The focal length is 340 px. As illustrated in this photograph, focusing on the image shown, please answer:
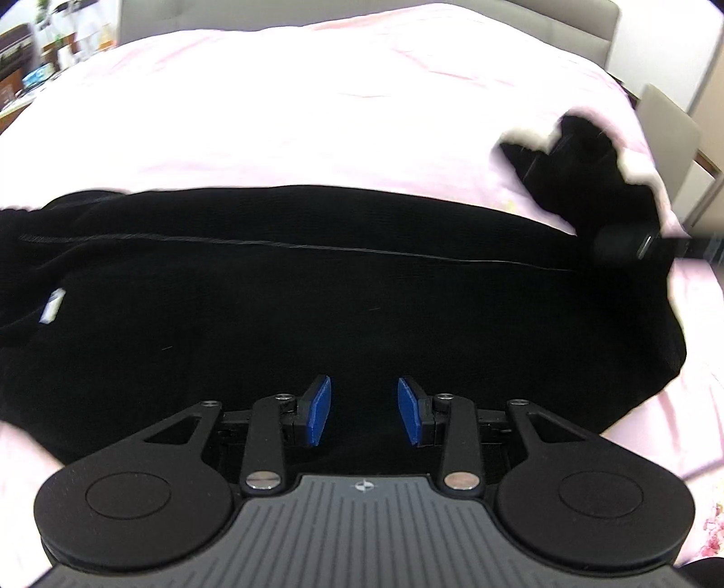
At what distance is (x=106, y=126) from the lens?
40.2 cm

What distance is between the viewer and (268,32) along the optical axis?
629mm

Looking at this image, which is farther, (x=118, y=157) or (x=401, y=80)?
(x=401, y=80)

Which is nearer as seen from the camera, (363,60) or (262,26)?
(363,60)

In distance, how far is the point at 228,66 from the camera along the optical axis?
1.714 ft

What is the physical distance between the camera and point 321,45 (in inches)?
24.17

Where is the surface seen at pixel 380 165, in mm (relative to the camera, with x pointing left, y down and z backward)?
(-21, -172, -397)

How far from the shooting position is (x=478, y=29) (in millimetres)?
658

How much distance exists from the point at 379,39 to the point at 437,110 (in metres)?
0.374

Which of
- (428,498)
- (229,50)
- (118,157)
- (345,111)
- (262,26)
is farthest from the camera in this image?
(262,26)

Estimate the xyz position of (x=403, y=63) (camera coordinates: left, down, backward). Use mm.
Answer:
(-90, -544, -620)

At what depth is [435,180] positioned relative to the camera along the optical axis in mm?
395

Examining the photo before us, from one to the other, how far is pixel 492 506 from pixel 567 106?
901mm

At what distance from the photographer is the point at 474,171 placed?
421 millimetres

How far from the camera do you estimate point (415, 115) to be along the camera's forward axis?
1.594 feet

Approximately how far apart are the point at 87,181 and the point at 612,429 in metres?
0.694

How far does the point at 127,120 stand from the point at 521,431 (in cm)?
66.7

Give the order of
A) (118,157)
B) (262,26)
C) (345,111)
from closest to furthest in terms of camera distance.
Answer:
(118,157), (345,111), (262,26)

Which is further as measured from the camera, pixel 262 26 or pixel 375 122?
pixel 262 26

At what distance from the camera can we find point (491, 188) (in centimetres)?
40.7

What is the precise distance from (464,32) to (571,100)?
333 millimetres

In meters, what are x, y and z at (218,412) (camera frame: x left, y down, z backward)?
(0.043, 0.032, -0.088)

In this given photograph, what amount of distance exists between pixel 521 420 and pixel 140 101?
2.388 ft
